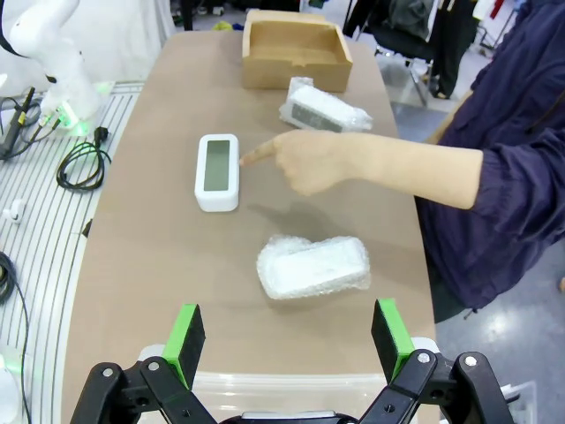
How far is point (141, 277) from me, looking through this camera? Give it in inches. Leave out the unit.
19
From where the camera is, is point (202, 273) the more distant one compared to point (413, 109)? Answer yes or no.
no
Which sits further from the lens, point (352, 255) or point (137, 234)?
point (137, 234)
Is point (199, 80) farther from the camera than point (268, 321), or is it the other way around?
point (199, 80)
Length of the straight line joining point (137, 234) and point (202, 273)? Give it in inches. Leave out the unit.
5
